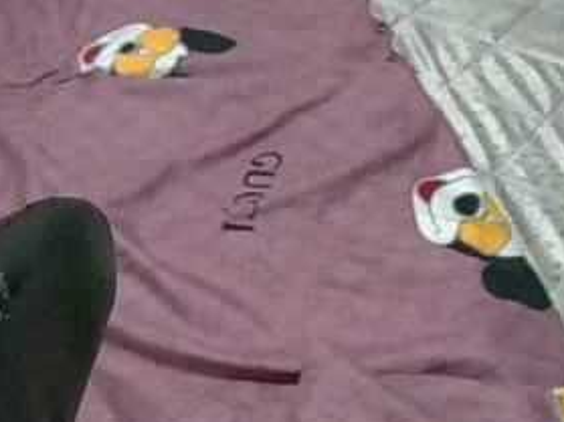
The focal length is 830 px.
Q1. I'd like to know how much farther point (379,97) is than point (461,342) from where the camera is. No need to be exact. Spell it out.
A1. One hundred eighty millimetres

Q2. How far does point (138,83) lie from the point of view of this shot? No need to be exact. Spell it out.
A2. Six hundred seventy-one millimetres

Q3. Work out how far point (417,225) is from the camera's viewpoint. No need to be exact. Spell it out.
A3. Five hundred fifty-eight millimetres

